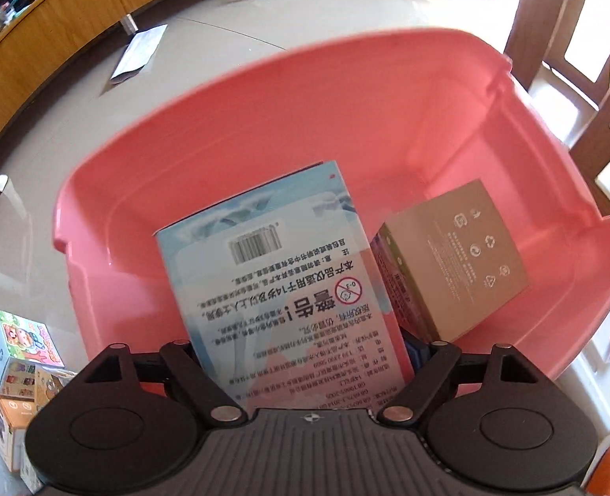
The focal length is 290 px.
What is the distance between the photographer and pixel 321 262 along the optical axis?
10.0 centimetres

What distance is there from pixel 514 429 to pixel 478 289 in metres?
0.10

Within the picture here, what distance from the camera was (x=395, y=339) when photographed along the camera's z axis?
0.10m

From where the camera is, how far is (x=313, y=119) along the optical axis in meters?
0.19

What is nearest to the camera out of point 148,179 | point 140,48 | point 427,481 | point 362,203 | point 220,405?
point 427,481

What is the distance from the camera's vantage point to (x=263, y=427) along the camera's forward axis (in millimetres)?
55

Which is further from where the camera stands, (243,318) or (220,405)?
(243,318)

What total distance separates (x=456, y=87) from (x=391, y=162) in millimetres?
96

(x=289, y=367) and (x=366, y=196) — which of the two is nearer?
(x=289, y=367)

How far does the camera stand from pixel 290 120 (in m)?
0.18

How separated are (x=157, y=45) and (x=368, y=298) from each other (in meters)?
0.79

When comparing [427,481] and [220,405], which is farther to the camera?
[220,405]

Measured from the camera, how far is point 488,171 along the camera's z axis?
19.3 cm

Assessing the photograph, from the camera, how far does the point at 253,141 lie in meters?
0.18

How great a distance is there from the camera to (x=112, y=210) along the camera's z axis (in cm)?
15.4

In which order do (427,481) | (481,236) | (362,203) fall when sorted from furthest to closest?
(362,203) → (481,236) → (427,481)

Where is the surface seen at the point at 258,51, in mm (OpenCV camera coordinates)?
(-86, -356, 438)

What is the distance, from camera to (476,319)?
123 millimetres

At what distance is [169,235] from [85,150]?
498mm

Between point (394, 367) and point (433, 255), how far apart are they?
0.06 meters

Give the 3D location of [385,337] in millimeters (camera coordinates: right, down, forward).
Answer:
(28, 31, 97)

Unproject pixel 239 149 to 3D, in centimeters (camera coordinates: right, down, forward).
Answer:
(-4.2, -6.4, 17.9)
